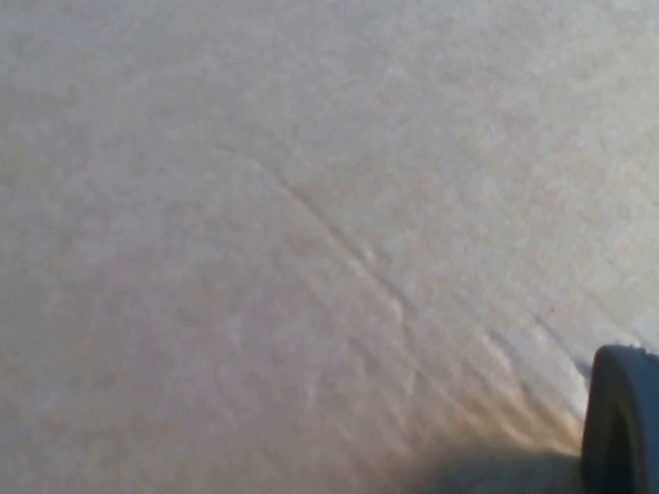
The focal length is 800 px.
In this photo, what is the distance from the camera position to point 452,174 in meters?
0.129

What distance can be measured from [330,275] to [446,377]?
0.070 ft

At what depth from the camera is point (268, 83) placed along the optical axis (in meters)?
0.131

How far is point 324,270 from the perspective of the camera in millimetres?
114

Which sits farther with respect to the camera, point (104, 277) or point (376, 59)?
point (376, 59)

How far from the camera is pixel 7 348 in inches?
3.90

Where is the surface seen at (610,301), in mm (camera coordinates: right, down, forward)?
(43, 8, 122)

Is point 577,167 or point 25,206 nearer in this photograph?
point 25,206

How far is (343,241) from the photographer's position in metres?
0.117

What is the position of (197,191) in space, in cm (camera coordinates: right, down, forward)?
(-1.9, -0.8, 11.6)

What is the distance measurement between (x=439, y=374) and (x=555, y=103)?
61mm

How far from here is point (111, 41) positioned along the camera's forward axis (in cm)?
12.9

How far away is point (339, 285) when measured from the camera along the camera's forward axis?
0.370ft

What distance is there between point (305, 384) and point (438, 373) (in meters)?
0.019

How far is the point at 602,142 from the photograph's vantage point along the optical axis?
140 mm

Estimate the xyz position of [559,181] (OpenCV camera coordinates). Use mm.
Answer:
(38, -11, 133)

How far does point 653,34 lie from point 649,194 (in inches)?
1.68

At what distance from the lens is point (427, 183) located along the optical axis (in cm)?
12.6

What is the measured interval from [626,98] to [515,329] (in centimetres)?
5.8

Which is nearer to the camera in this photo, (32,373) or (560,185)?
(32,373)
